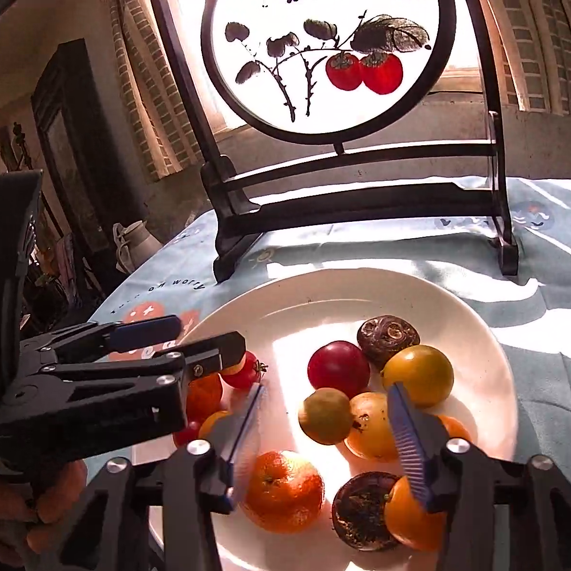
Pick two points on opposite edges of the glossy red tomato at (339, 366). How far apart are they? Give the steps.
Real span ≈ 3.8 cm
Opposite edges: (310, 359), (369, 375)
Span in the image = √((369 - 310)² + (375 - 359)²) = 61 px
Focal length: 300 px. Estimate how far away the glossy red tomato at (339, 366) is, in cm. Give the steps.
Depth = focal length × real span / span in the image = 300 × 3.8 / 61 = 18.7 cm
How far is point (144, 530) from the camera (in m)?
0.054
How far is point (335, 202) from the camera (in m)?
0.337
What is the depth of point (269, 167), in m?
0.328
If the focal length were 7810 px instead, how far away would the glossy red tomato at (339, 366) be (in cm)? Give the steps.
Depth = focal length × real span / span in the image = 7810 × 3.8 / 61 = 486.5 cm
